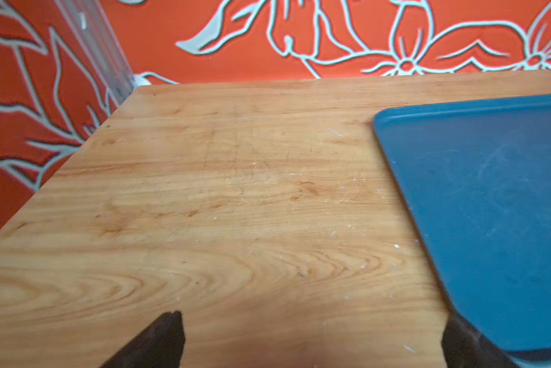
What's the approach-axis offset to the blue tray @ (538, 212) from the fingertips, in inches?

4.9 inches

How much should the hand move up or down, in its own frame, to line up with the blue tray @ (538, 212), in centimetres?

3.7 centimetres down

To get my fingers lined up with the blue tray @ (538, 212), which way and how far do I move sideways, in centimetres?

19.5 centimetres to the right

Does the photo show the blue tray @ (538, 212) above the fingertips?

yes

